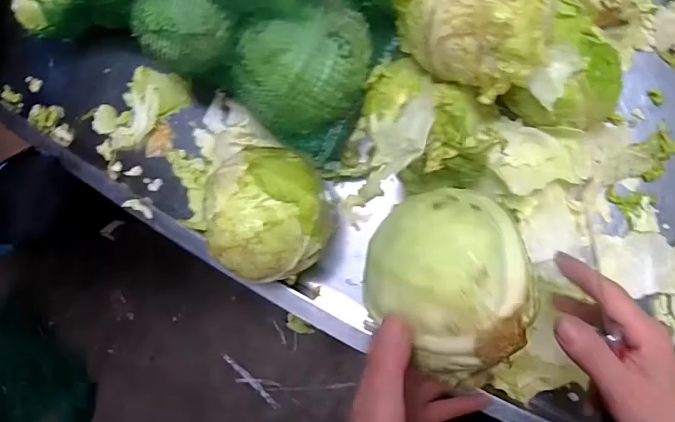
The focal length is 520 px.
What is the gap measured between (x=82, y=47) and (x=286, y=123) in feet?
1.178

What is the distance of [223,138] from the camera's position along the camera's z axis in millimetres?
508

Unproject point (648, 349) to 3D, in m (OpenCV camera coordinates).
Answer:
(0.181, 0.082, 0.254)

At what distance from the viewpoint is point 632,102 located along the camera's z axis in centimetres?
46.7

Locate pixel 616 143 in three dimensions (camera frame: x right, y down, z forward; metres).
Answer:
(0.259, -0.066, 0.428)

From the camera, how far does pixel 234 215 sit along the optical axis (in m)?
0.416

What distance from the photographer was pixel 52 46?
0.607 metres

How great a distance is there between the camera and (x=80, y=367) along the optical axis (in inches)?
59.69

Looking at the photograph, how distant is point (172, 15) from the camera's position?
40.2cm

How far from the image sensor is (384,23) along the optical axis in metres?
0.436

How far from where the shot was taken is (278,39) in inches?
15.56

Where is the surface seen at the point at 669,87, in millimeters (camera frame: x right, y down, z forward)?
(351, -140, 458)

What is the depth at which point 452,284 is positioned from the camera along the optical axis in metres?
0.265

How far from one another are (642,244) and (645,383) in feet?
0.825
